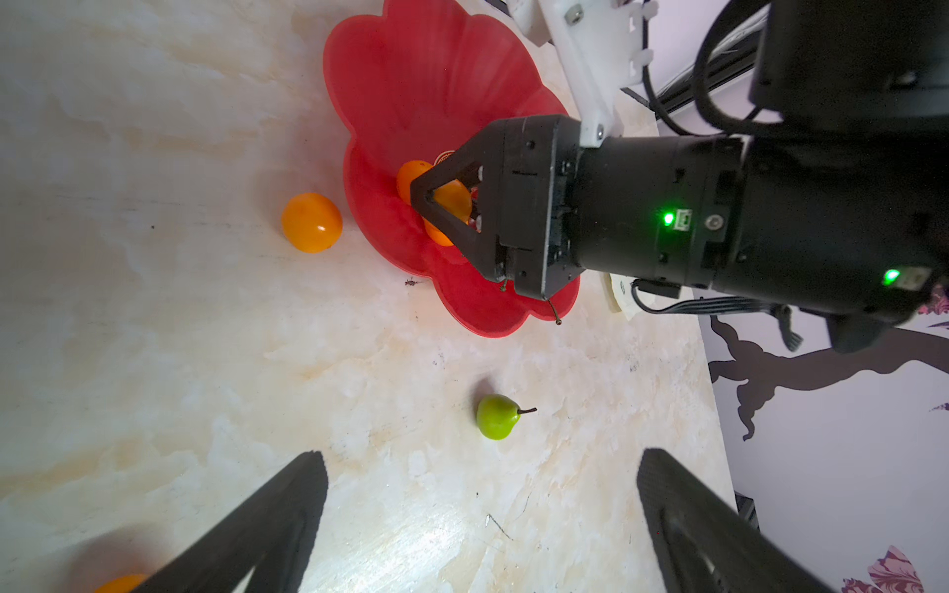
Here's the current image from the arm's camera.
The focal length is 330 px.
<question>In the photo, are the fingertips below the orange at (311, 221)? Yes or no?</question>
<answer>yes</answer>
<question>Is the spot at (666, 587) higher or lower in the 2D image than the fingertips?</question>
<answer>lower</answer>
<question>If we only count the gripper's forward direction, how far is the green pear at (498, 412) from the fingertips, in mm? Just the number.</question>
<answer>120</answer>
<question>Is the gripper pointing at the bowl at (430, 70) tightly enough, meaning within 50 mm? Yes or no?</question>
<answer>no</answer>
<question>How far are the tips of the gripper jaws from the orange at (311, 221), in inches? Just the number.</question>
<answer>6.1</answer>
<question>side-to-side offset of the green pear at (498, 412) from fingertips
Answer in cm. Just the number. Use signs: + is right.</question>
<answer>1.7</answer>
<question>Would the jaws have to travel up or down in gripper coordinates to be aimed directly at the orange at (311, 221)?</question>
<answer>up</answer>
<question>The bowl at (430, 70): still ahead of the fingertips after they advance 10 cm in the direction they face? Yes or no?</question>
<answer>yes</answer>
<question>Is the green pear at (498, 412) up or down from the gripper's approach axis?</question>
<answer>down</answer>
